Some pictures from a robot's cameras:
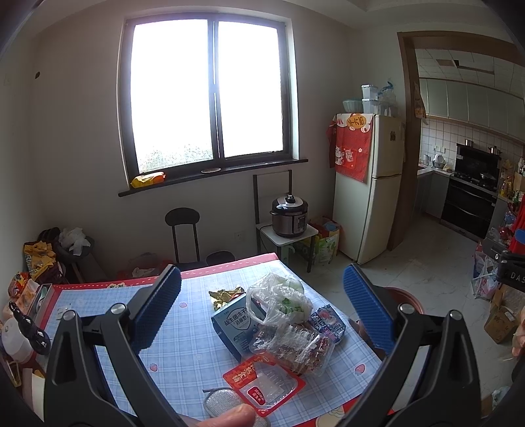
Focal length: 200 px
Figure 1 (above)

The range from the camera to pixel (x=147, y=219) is 1.31 m.
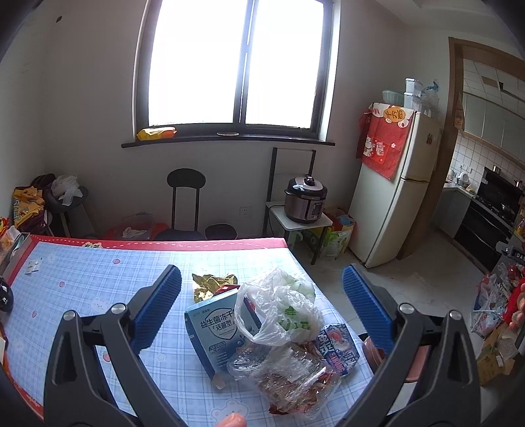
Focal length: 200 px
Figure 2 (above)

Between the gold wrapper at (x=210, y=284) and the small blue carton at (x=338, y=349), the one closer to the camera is the small blue carton.
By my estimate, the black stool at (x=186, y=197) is 1.35 m from the camera.
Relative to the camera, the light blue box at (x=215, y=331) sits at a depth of 0.32 m.
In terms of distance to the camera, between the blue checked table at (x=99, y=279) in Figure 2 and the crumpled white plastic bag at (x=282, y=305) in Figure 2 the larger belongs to the blue checked table.
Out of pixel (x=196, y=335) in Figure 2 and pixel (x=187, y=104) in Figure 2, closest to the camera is pixel (x=196, y=335) in Figure 2.
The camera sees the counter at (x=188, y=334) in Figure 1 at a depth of 0.48 m.
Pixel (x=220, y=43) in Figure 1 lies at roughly 1.20 m from the camera.
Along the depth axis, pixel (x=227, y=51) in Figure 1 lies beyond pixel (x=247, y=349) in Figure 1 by 0.86 m.
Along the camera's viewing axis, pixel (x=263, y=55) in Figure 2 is 1.16 m out.
